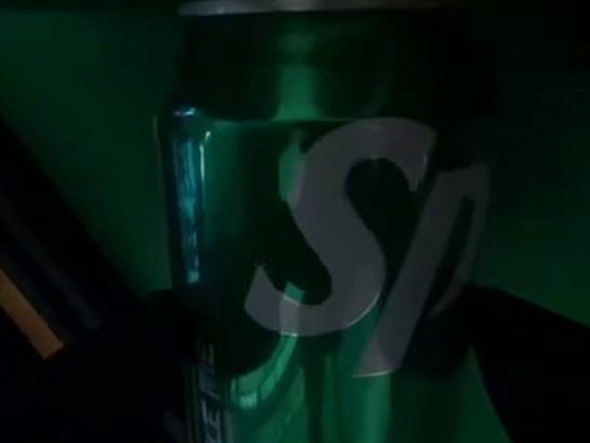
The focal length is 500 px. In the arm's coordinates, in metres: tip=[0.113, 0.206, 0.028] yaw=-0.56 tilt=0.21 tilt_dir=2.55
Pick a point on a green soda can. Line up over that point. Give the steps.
Green soda can: at (317, 238)
Going straight down, the gripper lands at: (321, 314)
Error right in the image ≈ 0.002 m
Error up in the image ≈ 0.025 m
Image right, in the arm's axes = (cos(yaw), sin(yaw)) = (cos(-0.56), sin(-0.56)) = (0.847, -0.531)
Image up, in the arm's axes = (-sin(yaw), cos(yaw)) = (0.531, 0.847)
Move = error right * image right + error up * image up = 0.002 * (0.847, -0.531) + 0.025 * (0.531, 0.847) = (0.015, 0.020) m
New position = tip + move = (0.113, 0.206) + (0.015, 0.020) = (0.128, 0.226) m
Length of the move = sqrt(0.015^2 + 0.020^2) = 0.025 m
Lined up to begin with (within 0.02 m)? 0.025 >= 0.02, so no
